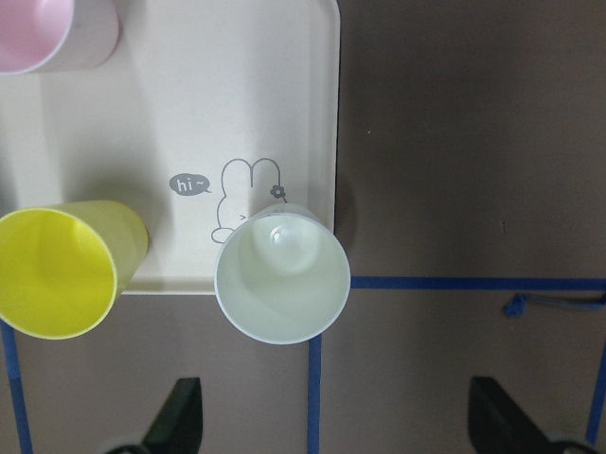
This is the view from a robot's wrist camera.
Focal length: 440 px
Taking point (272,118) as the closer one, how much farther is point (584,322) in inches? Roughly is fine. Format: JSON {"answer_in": 2}
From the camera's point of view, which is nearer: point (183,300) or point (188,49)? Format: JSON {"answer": "point (188,49)"}
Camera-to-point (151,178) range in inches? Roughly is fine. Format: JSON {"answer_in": 12}
